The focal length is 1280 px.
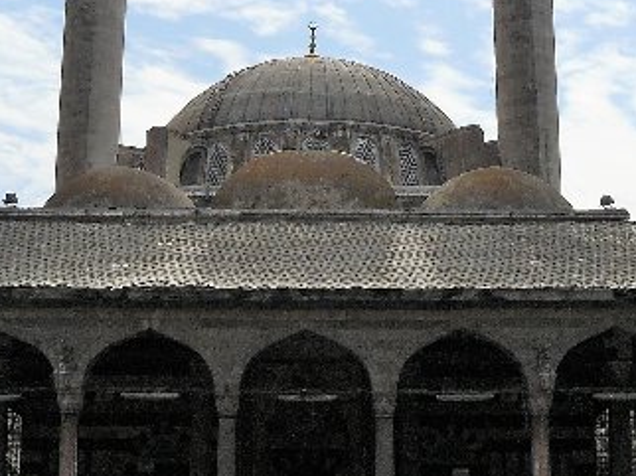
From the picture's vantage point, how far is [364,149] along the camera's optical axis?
4425 cm

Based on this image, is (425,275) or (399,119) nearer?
(425,275)

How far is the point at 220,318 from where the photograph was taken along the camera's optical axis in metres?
25.3

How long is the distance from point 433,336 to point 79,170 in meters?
19.5

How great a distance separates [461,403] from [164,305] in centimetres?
791

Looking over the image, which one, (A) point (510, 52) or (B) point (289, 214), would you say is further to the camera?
(A) point (510, 52)

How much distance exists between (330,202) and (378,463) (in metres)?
10.2

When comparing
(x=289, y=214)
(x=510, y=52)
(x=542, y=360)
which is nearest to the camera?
(x=542, y=360)

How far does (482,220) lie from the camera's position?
98.9ft

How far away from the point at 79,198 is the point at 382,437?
12959mm

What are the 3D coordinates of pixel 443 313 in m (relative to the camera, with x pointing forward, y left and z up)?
(25.33, -2.47, -1.47)

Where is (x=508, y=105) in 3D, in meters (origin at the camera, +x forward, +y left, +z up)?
(41.90, -6.27, 4.35)

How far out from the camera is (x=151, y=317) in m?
25.3

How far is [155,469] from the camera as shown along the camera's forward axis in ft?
97.2

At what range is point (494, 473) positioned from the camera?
97.3 ft

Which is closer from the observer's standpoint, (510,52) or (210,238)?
(210,238)

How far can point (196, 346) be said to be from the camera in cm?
2524

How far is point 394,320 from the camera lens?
2531 centimetres

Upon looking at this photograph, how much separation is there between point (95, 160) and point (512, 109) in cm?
1373

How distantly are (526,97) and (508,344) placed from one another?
1797cm

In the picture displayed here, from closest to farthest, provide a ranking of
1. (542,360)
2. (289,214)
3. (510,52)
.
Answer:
1. (542,360)
2. (289,214)
3. (510,52)

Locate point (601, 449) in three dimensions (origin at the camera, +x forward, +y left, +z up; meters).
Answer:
(34.46, -7.55, -5.61)

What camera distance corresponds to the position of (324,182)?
3422 cm
